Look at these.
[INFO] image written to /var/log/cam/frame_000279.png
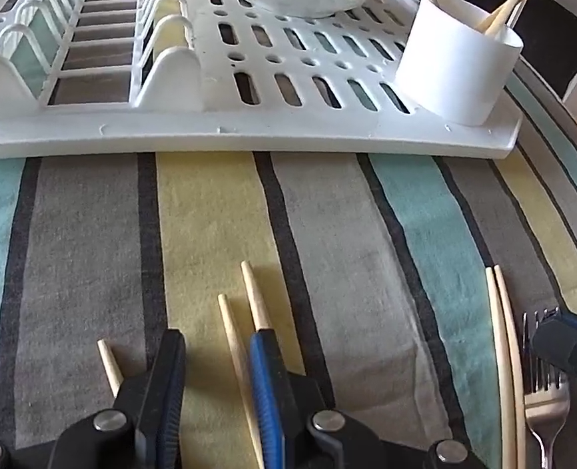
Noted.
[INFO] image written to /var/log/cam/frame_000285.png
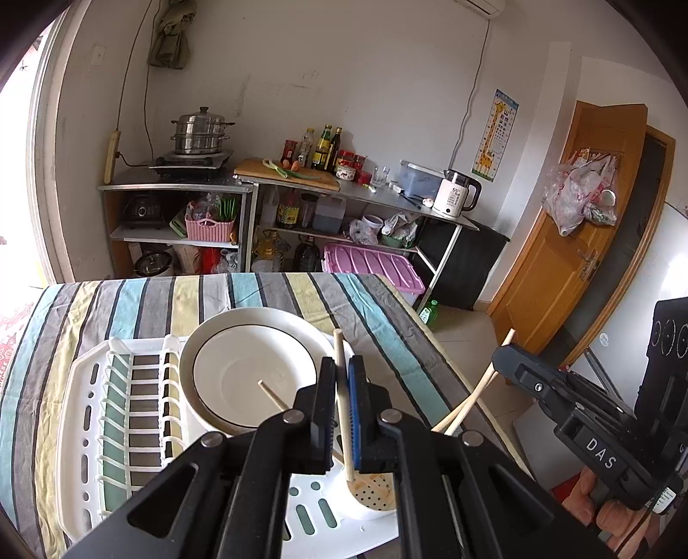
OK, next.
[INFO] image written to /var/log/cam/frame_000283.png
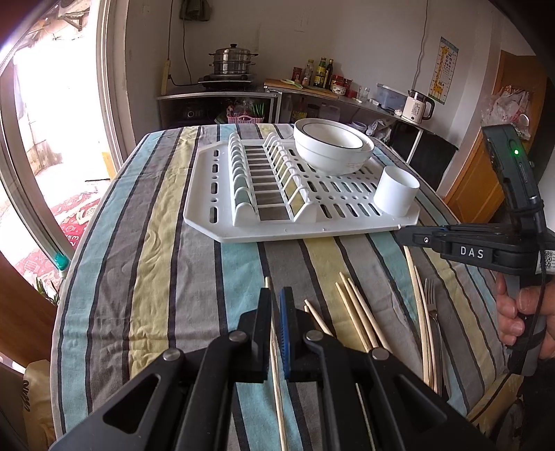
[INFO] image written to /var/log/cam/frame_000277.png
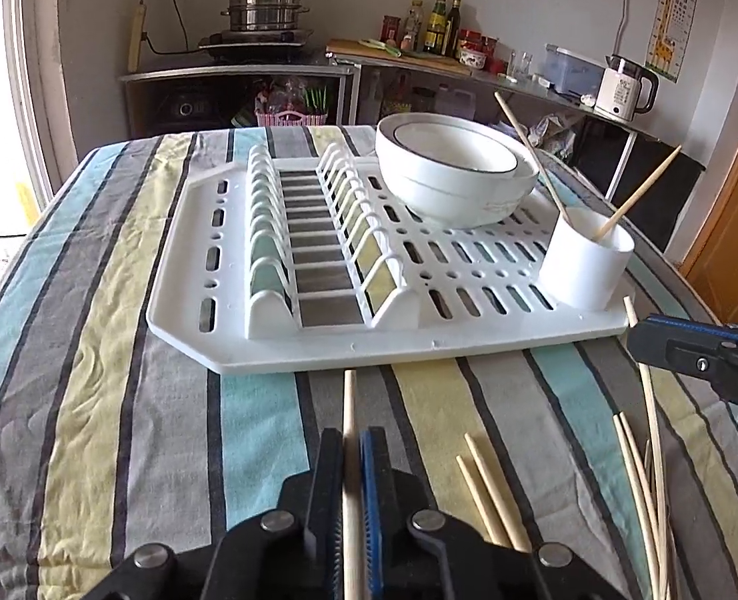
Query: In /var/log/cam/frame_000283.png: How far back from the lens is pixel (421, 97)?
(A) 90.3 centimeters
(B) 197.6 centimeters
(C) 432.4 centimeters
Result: (A)
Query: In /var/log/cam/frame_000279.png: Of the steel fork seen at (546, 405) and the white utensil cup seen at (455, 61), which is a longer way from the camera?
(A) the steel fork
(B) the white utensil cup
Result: (B)
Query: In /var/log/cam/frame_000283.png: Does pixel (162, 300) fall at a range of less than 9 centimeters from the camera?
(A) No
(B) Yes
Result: (A)
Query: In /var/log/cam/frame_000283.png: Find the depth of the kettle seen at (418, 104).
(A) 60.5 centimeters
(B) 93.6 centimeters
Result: (B)
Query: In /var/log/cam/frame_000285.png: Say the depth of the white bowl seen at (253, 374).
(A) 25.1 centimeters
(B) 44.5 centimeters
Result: (A)
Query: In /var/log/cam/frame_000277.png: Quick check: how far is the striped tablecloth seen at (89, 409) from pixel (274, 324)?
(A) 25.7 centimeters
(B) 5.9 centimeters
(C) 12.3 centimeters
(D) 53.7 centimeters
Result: (C)
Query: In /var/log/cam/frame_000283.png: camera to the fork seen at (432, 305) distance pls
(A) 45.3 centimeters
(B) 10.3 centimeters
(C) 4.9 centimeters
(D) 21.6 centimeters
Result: (D)
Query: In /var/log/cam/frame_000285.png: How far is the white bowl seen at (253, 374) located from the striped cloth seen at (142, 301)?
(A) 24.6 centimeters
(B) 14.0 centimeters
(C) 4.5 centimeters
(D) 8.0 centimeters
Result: (A)
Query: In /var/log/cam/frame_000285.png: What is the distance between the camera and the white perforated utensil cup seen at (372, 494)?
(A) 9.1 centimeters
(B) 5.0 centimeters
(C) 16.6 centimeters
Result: (C)
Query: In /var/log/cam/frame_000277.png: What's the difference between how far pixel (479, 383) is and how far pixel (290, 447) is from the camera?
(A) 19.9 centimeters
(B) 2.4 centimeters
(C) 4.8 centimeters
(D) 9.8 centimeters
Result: (C)
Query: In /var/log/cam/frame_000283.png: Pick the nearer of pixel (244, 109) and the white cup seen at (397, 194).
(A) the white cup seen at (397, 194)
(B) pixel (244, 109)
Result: (A)
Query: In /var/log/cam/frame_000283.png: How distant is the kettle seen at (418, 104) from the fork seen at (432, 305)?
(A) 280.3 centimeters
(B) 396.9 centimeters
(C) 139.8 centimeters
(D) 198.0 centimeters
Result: (C)
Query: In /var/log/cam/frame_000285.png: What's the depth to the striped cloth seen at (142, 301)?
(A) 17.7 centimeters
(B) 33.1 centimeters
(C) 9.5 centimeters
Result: (B)
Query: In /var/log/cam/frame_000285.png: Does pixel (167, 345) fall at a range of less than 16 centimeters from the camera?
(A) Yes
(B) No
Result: (B)
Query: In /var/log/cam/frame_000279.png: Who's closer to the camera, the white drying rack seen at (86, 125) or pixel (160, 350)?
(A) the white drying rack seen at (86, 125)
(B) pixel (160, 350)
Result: (B)
